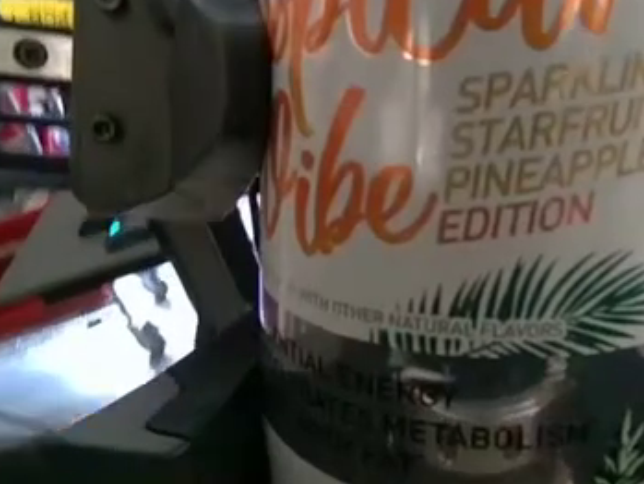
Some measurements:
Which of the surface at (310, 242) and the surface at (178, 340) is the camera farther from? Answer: surface at (178, 340)
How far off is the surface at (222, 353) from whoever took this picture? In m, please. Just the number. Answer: 0.081
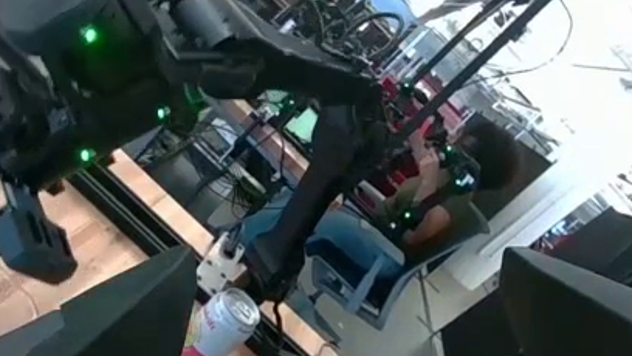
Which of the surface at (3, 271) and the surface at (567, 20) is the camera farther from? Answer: surface at (567, 20)
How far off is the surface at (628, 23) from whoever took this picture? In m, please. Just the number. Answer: 4.305
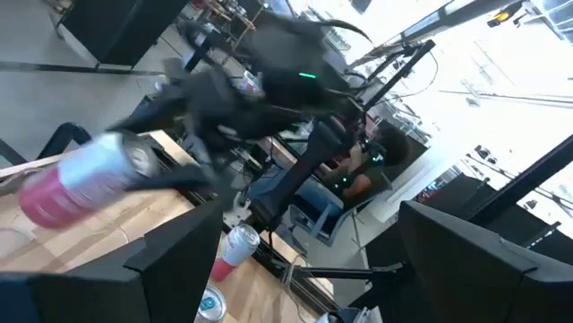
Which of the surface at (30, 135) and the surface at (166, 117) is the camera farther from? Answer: surface at (30, 135)
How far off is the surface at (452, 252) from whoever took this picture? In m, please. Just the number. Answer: 0.078
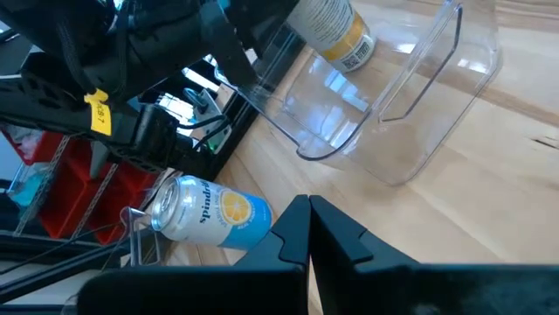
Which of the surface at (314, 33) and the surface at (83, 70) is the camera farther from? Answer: surface at (314, 33)
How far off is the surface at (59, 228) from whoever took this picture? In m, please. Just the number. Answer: 2.167
